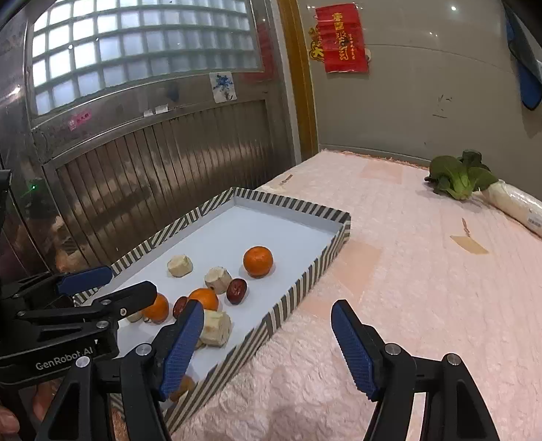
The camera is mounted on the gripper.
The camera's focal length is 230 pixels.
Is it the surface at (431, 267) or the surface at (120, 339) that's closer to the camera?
surface at (120, 339)

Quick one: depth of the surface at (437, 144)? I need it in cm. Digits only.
57.5

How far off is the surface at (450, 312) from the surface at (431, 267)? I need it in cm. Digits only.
7.1

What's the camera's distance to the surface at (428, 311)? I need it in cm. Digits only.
17.8

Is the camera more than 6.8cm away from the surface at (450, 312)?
yep

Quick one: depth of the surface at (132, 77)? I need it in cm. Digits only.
32.5

